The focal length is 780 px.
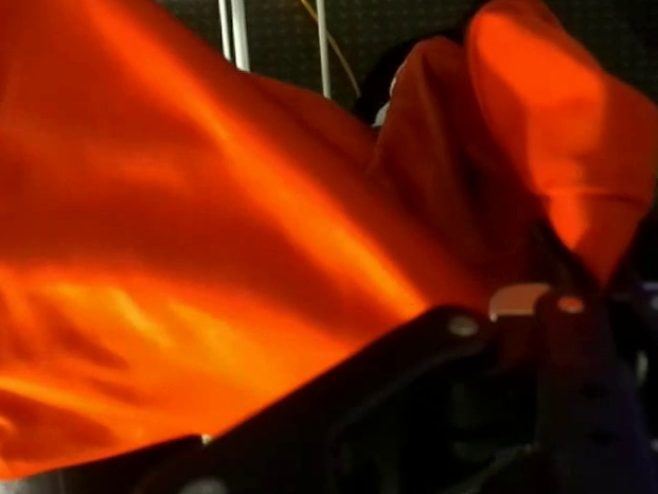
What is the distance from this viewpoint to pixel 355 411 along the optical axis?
0.335 feet

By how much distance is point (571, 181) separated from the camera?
0.505 ft

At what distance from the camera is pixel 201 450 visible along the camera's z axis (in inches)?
3.87

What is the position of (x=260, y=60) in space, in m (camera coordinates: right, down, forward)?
(-0.111, -0.306, 1.283)

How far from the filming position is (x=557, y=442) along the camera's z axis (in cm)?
8.7

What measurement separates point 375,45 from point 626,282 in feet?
3.80

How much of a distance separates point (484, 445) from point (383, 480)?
2.5 cm

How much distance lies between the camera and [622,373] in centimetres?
9.9

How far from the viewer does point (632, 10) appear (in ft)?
3.80

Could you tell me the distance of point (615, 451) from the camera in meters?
0.09

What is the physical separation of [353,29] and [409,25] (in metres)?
0.09

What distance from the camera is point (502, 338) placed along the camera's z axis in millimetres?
125

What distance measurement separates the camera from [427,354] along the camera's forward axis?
113 millimetres

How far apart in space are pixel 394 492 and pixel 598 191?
7.5cm

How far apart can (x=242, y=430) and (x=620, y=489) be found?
47 mm

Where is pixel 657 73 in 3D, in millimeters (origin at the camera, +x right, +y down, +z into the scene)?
(524, -277, 1172)

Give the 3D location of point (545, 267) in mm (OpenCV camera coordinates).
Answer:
(42, 4, 147)
